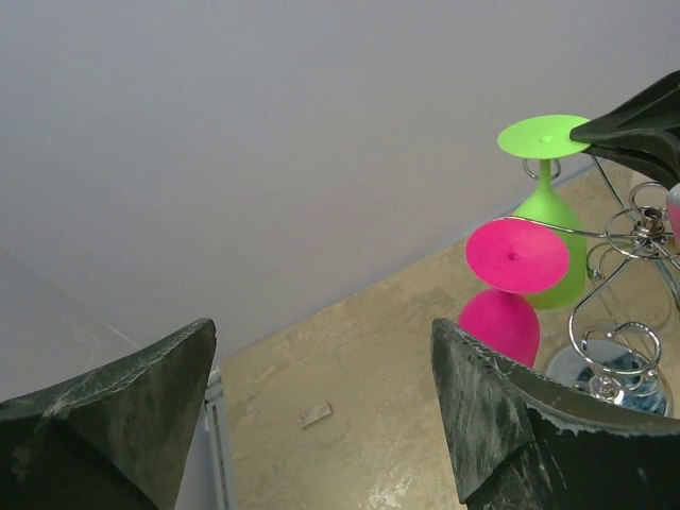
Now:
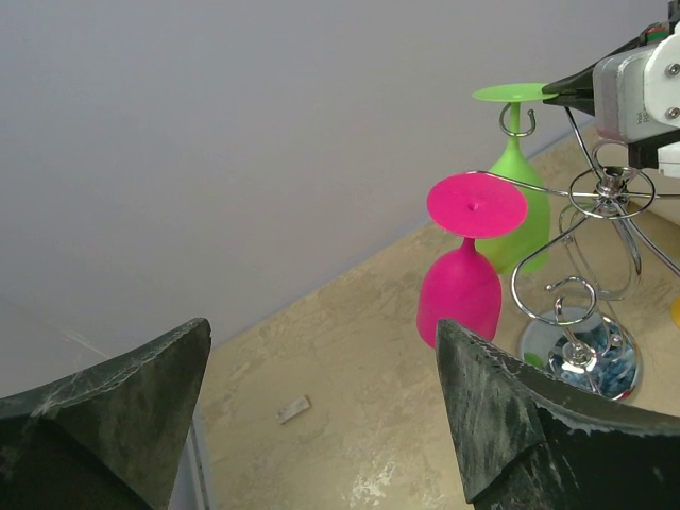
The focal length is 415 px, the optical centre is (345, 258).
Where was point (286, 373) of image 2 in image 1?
[310, 379]
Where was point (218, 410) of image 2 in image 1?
[242, 410]
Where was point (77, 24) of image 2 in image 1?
[145, 44]
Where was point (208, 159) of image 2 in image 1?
[251, 170]
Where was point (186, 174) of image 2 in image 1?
[229, 183]
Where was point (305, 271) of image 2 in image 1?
[334, 281]
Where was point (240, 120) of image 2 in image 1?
[284, 135]
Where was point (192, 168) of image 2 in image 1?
[236, 177]
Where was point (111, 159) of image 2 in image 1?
[162, 166]
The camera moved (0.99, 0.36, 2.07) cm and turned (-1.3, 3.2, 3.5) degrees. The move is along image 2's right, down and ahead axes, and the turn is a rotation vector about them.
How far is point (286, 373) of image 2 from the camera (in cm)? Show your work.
Same point in image 1: (310, 379)
Lens distortion: small
Corrected for the turn = (310, 379) rotated by (1.3, -3.2, -3.5) degrees = (294, 372)
Disparity in x = 294 - 286 = 8 px, too small to triangulate
Depth by eye ≈ 69.0 cm
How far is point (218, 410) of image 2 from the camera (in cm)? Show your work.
Same point in image 1: (242, 410)
Lens distortion: small
Corrected for the turn = (242, 410) rotated by (1.3, -3.2, -3.5) degrees = (227, 408)
Disparity in x = 227 - 218 = 9 px, too small to triangulate
Depth by eye ≈ 69.3 cm
